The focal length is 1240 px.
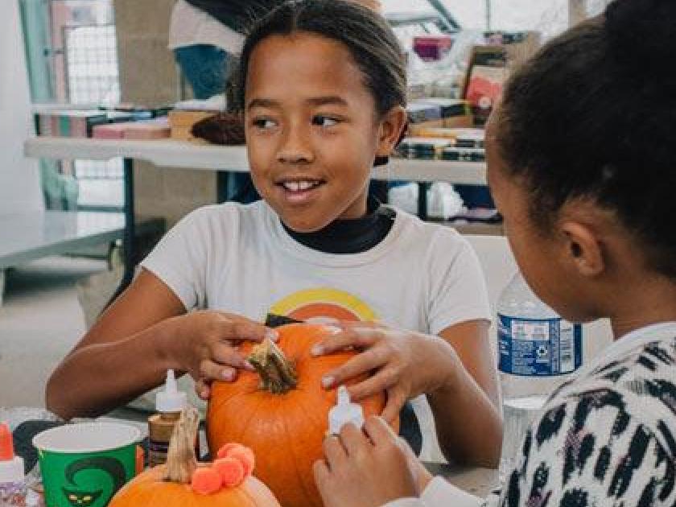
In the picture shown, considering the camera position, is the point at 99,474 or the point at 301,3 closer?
the point at 99,474

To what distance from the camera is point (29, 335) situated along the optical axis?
4.58m

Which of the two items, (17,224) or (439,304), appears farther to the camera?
(17,224)

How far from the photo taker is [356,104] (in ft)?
4.91

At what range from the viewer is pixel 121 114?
4381mm

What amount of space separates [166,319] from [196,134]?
2.51 meters

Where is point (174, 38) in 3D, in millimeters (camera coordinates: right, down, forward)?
(-580, -762, 4377)

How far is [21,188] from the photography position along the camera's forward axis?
19.6 feet

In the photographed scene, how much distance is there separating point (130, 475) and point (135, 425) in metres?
0.19

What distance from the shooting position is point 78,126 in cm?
425

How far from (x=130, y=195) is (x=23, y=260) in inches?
26.7

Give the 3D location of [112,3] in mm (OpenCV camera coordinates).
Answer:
(-981, -1086, 5370)

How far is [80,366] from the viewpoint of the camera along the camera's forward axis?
1489 millimetres

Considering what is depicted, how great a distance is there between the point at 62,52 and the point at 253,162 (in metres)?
5.02

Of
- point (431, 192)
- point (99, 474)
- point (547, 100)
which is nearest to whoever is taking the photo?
point (547, 100)

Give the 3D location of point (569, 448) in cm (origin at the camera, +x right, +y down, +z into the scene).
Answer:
(15, 12, 79)

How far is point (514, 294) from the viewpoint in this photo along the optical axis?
5.55 ft

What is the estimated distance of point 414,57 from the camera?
448 centimetres

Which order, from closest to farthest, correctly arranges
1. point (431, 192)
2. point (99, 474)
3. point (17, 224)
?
1. point (99, 474)
2. point (431, 192)
3. point (17, 224)

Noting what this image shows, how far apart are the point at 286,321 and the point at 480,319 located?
0.33 meters

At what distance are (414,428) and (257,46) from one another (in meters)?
0.50

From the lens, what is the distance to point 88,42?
6181mm

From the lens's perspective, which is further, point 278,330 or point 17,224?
point 17,224
